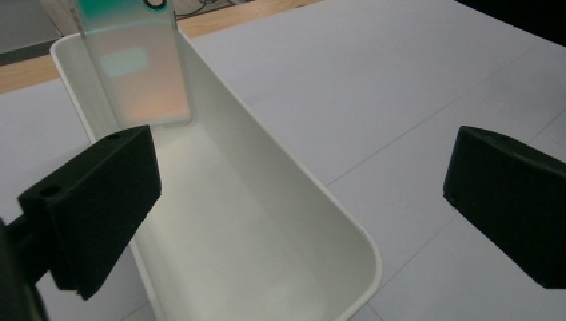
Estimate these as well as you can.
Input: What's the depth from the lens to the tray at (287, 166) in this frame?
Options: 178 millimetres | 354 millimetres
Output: 178 millimetres
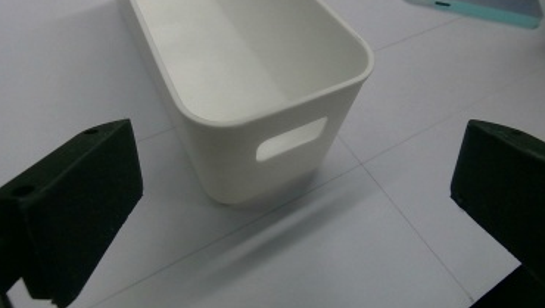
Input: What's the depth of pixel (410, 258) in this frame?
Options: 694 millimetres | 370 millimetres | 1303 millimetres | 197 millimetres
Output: 197 millimetres
